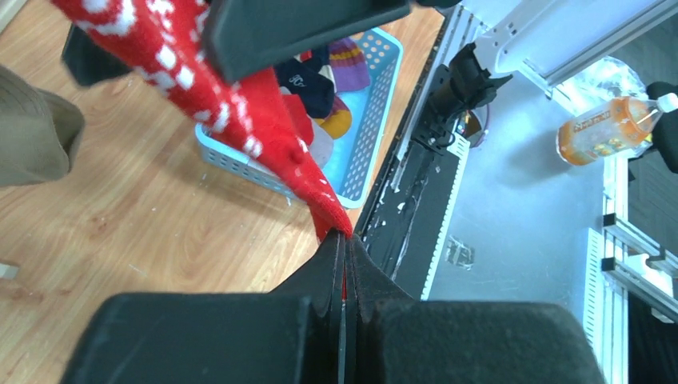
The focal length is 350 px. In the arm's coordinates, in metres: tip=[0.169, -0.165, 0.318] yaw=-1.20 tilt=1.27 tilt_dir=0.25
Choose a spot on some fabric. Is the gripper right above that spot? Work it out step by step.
Fabric: pixel (149, 30)
Spot straight below the gripper: (248, 296)
Offset right in the picture ~ -0.072 m
Offset up in the picture ~ 0.018 m
Picture right, in the arm's axes = (cos(yaw), sin(yaw)) = (cos(-1.20), sin(-1.20)) = (0.362, -0.932)
Picture up, in the arm's axes = (-sin(yaw), cos(yaw)) = (0.932, 0.362)
Move = offset right * picture right + offset up * picture up = -0.072 * (0.362, -0.932) + 0.018 * (0.932, 0.362) = (-0.009, 0.074) m
New position = tip + move = (0.169, -0.165) + (-0.009, 0.074) = (0.160, -0.091) m
Distance to move = sqrt((-0.009)**2 + 0.074**2) = 0.075 m
Lined up (within 0.02 m)? 0.075 >= 0.02, so no
